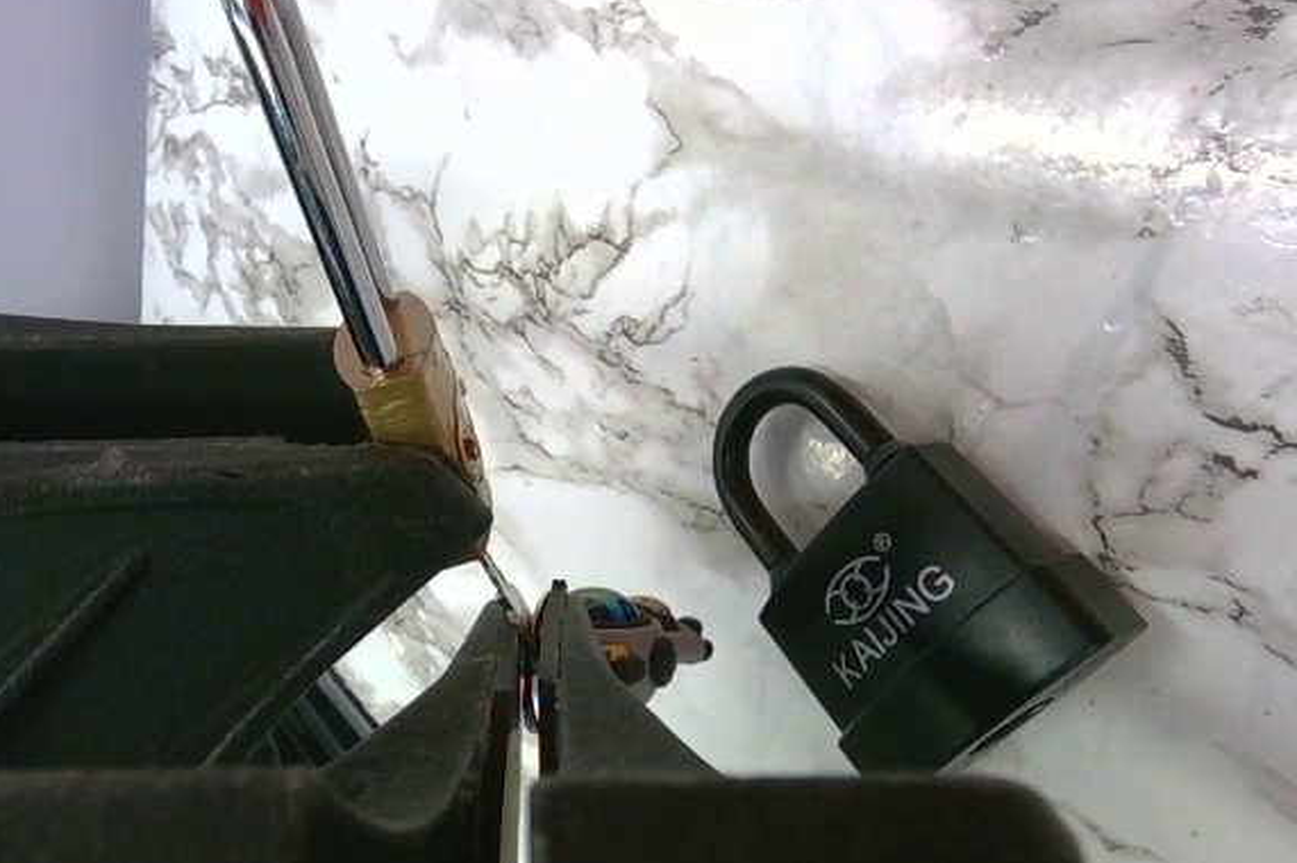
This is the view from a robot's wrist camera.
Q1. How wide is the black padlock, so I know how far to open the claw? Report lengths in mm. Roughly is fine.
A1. 53 millimeters

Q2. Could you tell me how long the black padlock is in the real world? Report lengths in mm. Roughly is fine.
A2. 86 millimeters

